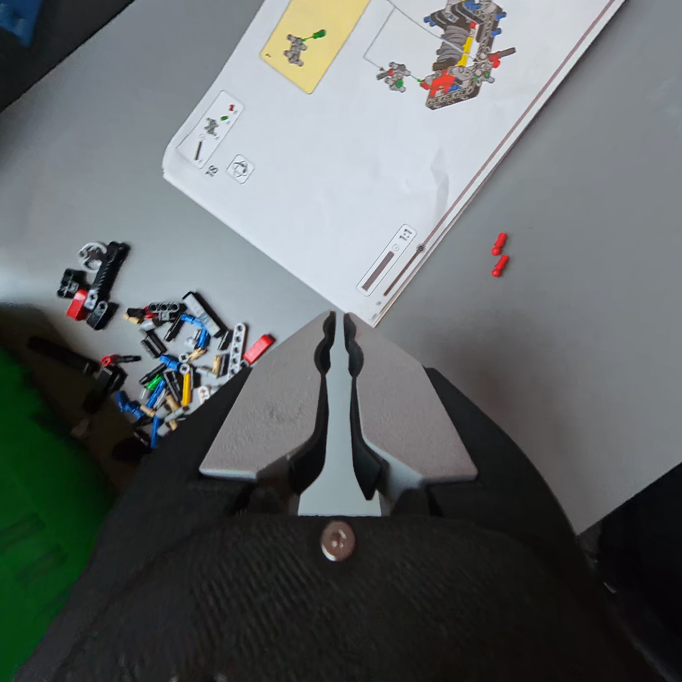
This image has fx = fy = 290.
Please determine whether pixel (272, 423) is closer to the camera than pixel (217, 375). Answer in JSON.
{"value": true}
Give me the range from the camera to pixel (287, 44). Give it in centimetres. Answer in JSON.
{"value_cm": 19.7}
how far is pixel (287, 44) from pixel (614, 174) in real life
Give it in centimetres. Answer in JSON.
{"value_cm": 23.7}
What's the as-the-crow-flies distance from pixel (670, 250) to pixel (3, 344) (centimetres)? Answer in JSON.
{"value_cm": 48.5}
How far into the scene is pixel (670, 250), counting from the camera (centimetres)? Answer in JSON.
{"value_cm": 18.7}
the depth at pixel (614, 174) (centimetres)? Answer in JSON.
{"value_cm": 18.8}
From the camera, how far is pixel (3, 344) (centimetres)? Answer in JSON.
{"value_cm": 22.4}
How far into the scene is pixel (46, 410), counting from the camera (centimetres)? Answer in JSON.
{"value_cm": 21.6}
